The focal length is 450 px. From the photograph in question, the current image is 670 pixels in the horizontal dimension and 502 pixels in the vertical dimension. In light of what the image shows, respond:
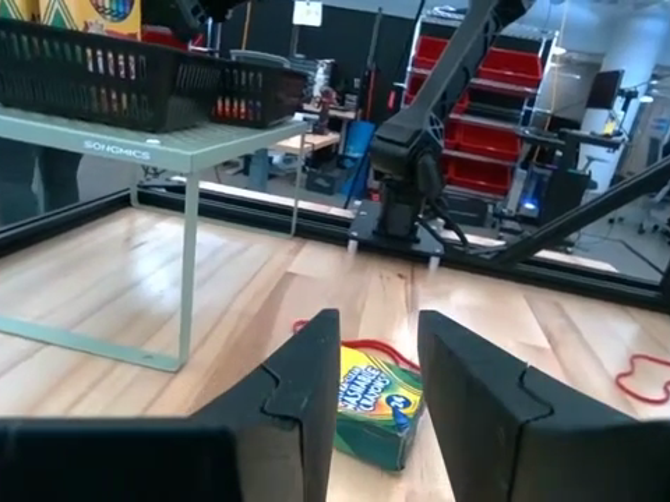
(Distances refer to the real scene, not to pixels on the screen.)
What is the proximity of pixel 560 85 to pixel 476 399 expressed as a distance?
4.263 metres

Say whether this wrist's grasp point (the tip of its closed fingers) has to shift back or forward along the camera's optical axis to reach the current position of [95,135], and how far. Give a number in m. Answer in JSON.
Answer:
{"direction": "forward", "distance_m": 0.154}

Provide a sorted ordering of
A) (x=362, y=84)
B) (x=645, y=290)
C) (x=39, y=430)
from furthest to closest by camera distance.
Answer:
(x=362, y=84)
(x=645, y=290)
(x=39, y=430)

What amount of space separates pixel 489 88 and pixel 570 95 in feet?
2.292

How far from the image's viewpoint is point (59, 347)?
316mm

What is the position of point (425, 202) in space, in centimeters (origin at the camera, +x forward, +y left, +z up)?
(60.2, -12.0, 6.4)

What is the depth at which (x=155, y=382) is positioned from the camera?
0.977 ft

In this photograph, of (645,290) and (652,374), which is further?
(645,290)

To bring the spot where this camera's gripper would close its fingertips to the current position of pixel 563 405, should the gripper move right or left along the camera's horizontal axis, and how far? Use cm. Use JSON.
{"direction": "right", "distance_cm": 2.0}

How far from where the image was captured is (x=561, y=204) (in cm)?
342.8

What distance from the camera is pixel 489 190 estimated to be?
3746 mm

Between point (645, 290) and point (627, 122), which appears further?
point (627, 122)

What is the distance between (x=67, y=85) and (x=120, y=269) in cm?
20.0

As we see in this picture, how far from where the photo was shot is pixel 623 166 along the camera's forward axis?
3670 mm

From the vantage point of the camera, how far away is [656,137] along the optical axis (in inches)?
143.32

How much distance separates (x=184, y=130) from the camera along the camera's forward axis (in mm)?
339

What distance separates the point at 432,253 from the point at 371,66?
3.229 meters

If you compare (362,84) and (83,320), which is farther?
(362,84)

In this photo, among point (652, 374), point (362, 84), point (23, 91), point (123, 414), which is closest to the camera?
point (123, 414)

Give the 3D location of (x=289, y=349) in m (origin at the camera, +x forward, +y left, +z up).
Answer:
(0.083, 0.008, -0.018)

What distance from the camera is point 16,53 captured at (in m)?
0.282

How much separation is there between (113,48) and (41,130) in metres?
0.065

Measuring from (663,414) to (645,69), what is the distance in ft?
14.043

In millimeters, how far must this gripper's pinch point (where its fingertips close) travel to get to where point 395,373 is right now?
216

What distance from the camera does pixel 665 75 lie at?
3.524 metres

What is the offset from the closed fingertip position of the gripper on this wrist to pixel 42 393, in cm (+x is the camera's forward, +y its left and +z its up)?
(16.3, 18.9, -6.7)

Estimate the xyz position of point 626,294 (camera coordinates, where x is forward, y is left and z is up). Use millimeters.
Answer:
(567, -371, -56)
